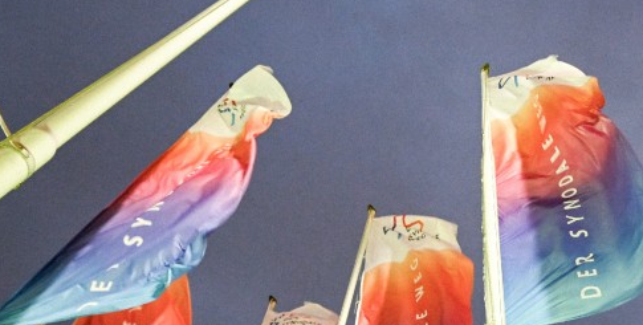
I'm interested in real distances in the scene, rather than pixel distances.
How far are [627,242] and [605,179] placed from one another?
1.10 meters

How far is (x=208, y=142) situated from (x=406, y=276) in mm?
4285

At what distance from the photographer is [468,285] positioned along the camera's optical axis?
12.5m

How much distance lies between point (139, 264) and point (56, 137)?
181 cm

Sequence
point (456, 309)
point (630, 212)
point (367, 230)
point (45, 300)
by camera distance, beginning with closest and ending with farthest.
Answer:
point (45, 300)
point (630, 212)
point (456, 309)
point (367, 230)

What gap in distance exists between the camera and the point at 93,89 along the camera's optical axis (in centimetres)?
961

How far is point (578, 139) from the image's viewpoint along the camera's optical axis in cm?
1112

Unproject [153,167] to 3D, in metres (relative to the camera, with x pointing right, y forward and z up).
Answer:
(-2.19, 10.39, -0.08)

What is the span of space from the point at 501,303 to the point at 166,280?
4316 millimetres

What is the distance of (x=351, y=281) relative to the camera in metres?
15.8

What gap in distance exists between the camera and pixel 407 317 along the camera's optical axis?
40.0 feet

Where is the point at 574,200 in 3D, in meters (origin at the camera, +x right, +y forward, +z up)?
(3.71, 10.27, -0.57)

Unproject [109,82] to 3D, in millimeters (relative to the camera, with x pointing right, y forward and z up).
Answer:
(-2566, 9727, 986)

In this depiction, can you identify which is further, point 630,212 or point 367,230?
point 367,230

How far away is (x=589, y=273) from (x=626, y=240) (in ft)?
2.99

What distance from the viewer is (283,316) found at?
16256mm

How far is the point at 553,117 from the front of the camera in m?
11.6

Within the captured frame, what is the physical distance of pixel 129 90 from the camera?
9922 mm

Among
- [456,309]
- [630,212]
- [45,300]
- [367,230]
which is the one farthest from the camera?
[367,230]

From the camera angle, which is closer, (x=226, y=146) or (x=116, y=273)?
(x=116, y=273)

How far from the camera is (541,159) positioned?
1107 cm

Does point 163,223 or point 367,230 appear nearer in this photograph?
point 163,223

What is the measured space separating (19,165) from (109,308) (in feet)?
6.39
